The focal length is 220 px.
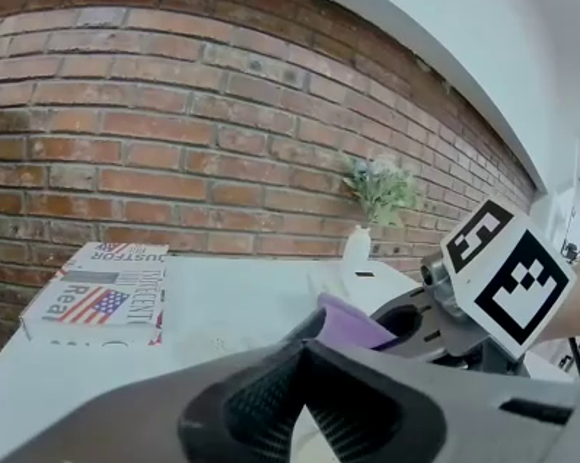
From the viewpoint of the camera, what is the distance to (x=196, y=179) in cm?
44.9

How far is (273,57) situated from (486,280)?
1.841 ft

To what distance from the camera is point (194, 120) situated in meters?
0.414

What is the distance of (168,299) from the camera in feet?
1.048

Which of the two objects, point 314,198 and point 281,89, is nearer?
point 281,89

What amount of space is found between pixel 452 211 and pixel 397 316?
0.913 meters

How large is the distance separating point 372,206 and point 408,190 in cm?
10.2

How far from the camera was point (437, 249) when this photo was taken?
2.811 feet

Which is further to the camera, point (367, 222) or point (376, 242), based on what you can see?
point (376, 242)

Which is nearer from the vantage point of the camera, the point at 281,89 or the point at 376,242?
the point at 281,89

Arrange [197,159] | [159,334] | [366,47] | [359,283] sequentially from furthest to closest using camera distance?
[366,47], [197,159], [359,283], [159,334]

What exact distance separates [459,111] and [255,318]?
3.435ft

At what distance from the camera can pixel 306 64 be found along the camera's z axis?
45.9 cm

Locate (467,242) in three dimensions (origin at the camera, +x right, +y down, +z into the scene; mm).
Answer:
(128, 8, 132)

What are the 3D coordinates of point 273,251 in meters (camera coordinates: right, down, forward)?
(-0.043, 0.050, 0.561)

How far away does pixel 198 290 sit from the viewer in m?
0.363

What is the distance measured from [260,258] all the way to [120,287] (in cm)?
33.5

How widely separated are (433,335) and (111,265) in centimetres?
43.2

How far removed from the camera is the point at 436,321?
0.137m

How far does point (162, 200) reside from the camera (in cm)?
43.4

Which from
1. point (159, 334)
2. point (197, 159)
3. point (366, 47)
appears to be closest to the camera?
point (159, 334)

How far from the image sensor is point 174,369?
202 millimetres

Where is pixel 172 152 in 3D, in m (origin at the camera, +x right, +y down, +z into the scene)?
(-0.244, -0.165, 0.416)
